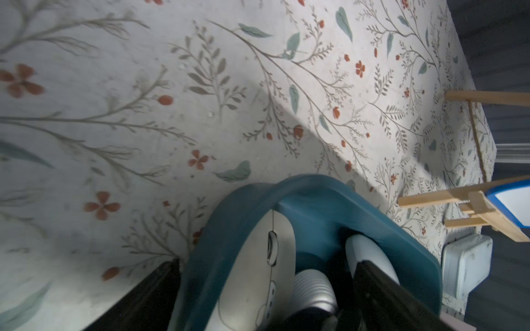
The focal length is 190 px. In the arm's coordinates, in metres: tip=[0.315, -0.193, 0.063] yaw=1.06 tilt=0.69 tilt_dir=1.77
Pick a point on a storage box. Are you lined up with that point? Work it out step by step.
Storage box: at (466, 260)
Where the gripper would land if it went straight down: (229, 235)
Offset right in the image ≈ 0.433 m
Offset up in the image ≈ -0.122 m
Image right, in the arm's axes = (cos(yaw), sin(yaw)) = (cos(1.06), sin(1.06)) = (0.489, 0.872)
Image up, in the arm's axes = (-sin(yaw), cos(yaw)) = (-0.872, 0.489)
Move = offset right * image right + offset up * image up = 0.433 * (0.489, 0.872) + (-0.122) * (-0.872, 0.489) = (0.318, 0.318) m
Target = tip + move = (0.315, -0.193) + (0.318, 0.318) = (0.633, 0.125) m
Length of the move = sqrt(0.318^2 + 0.318^2) = 0.450 m
Lined up (within 0.02 m)? 0.450 >= 0.02, so no
